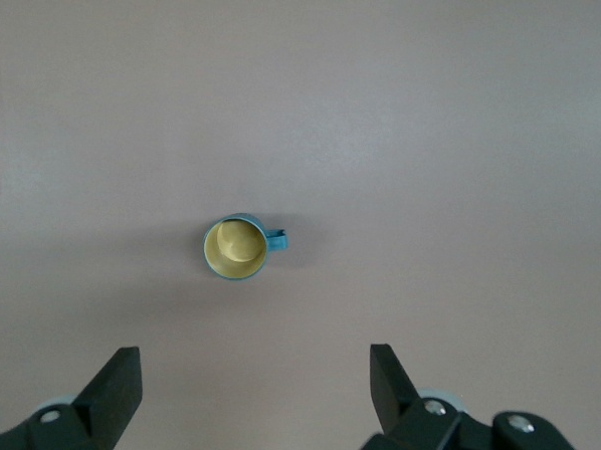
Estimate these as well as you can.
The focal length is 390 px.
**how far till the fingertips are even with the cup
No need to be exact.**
The cup is 41 cm ahead.

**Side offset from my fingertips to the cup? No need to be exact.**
Should be 5 cm left.

